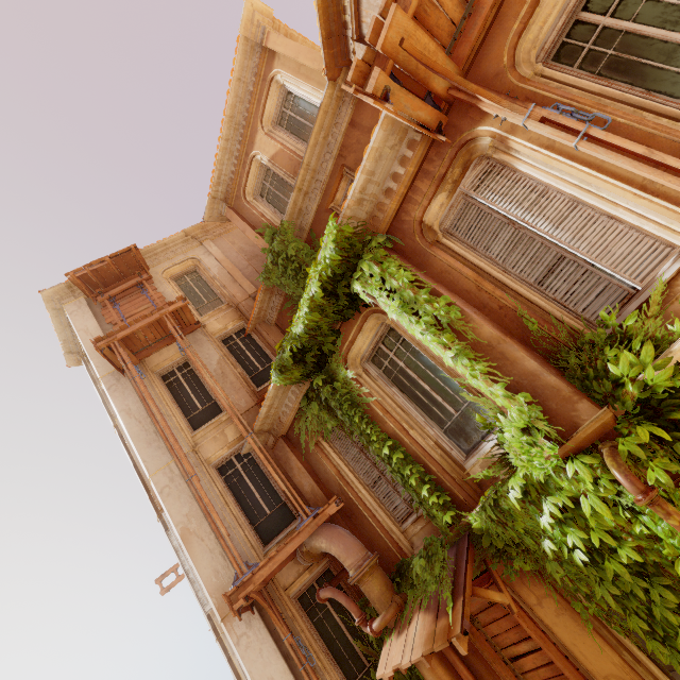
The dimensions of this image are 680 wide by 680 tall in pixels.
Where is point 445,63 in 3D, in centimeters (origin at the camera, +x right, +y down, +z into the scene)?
(129, -337, 414)

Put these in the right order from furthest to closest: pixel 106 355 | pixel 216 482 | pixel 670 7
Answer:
1. pixel 106 355
2. pixel 216 482
3. pixel 670 7

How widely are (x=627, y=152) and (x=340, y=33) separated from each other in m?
6.67

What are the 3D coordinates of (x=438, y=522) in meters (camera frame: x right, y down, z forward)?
(1.67, 3.09, 5.77)

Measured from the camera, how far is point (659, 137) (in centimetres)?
346

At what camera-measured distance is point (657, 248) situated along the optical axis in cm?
377

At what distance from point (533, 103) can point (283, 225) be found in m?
7.15

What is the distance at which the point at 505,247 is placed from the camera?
4840 mm

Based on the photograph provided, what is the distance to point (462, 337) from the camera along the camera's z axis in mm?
4828

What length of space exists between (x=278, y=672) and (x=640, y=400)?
8220 mm

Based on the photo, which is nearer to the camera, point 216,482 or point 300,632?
point 300,632

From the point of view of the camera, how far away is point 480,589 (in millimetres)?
4914

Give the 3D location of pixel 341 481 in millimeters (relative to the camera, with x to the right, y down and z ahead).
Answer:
(36, 3165, 7586)

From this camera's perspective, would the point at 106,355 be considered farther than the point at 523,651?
Yes

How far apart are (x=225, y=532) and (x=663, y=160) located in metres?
8.82

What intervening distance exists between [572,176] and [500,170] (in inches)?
39.3

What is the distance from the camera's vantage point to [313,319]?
20.9ft

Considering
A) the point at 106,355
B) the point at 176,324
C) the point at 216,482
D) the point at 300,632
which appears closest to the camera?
the point at 300,632

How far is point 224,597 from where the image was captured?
20.7ft

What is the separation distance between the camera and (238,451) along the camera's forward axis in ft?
32.6

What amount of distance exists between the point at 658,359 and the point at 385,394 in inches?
156

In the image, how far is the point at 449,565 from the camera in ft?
17.0
